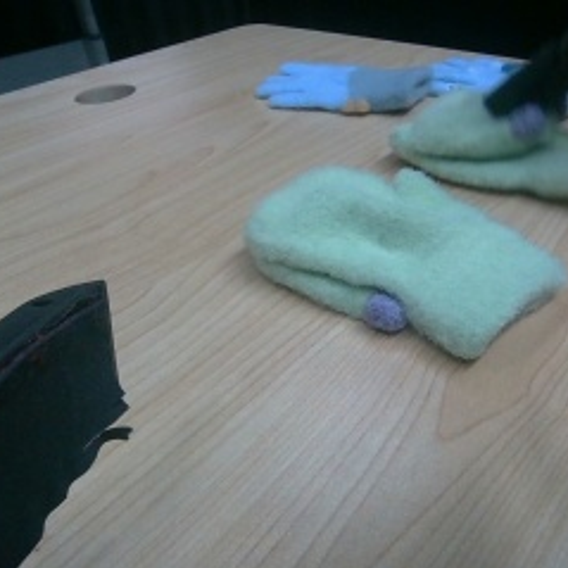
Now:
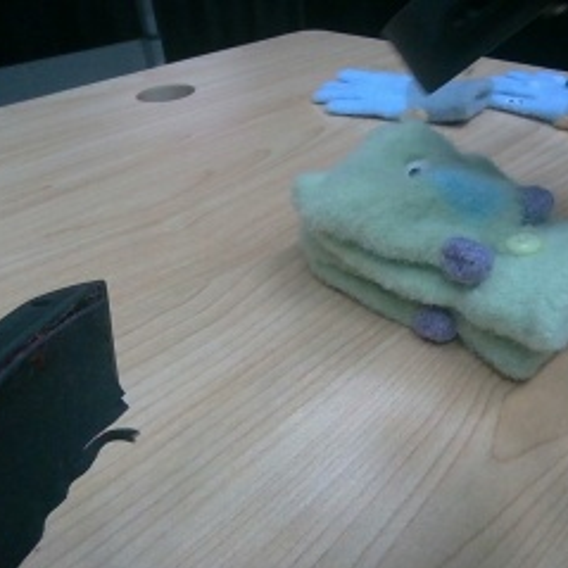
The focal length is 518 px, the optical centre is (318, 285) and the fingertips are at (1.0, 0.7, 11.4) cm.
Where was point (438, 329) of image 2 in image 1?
[389, 319]
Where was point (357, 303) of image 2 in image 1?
[305, 298]
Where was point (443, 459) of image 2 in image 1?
[390, 443]
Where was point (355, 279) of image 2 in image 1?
[304, 276]
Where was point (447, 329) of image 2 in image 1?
[399, 318]
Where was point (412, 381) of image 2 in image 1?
[358, 369]
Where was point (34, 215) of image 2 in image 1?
out of view
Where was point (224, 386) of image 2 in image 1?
[172, 386]
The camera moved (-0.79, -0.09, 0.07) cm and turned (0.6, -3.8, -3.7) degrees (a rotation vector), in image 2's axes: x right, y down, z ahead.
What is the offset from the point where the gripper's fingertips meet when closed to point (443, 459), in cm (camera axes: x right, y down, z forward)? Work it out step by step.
In image 1: (390, 443)
Lens distortion: small
Corrected for the turn = (390, 443) rotated by (-0.6, 3.8, 3.7) degrees = (415, 456)
Disparity in x = 415 - 443 = -28 px
Pixels from centre = 415 - 318 = 97 px
Depth = (focal length × move right - pixels from centre × move ahead) / disparity = (518 × (-0.79) - 97 × 0.07) / (-28) = (-409.22 - 6.79) / (-28) = -416.01 / (-28) = 14.9 cm
Right of the camera = (x - centre x) × depth / focal length = (443 - 318) × 14.9 / 518 = 3.6 cm
Down from the camera = (y - centre y) × depth / focal length = (459 - 285) × 14.9 / 518 = 5.0 cm
From the fingertips = (right, down, depth) - fingertips = (3.6, 5.0, 14.9) - (1.0, 0.7, 11.4) = (2.6, 4.3, 3.5) cm
Would the fingertips close on that exact spot? no
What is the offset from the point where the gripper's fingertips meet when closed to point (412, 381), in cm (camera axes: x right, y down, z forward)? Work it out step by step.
In image 1: (358, 369)
Lens distortion: small
Corrected for the turn = (358, 369) rotated by (-0.6, 3.8, 3.7) degrees = (387, 379)
Disparity in x = 387 - 412 = -25 px
Pixels from centre = 387 - 318 = 69 px
Depth = (focal length × move right - pixels from centre × move ahead) / disparity = (518 × (-0.79) - 69 × 0.07) / (-25) = (-409.22 - 4.83) / (-25) = -414.05 / (-25) = 16.6 cm
Right of the camera = (x - centre x) × depth / focal length = (412 - 318) × 16.6 / 518 = 3.0 cm
Down from the camera = (y - centre y) × depth / focal length = (381 - 285) × 16.6 / 518 = 3.1 cm
From the fingertips = (right, down, depth) - fingertips = (3.0, 3.1, 16.6) - (1.0, 0.7, 11.4) = (2.0, 2.4, 5.2) cm
Would the fingertips close on that exact spot? no
